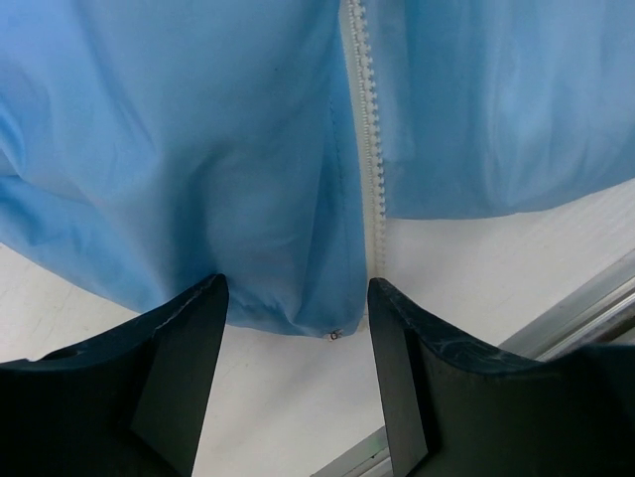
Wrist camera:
Input: How far from the camera would you say the spot at (x=176, y=396) is?
Output: About 3.9 inches.
Input: Checking: how far is the spot at (x=176, y=396) from the spot at (x=408, y=429)?
Output: About 2.3 inches.
Input: is the spot at (x=245, y=271) behind the spot at (x=439, y=406) depth-wise
Output: Yep.
Input: Could you tell me how far apart the spot at (x=52, y=55) and the spot at (x=245, y=271) really are?
Output: About 3.2 inches.
Input: Hey, which is nearer the camera, the spot at (x=599, y=78) or the spot at (x=137, y=343)?
Output: The spot at (x=137, y=343).
Input: Measure how far the spot at (x=137, y=343) and the spot at (x=439, y=406) are from each other.
Output: About 2.5 inches.
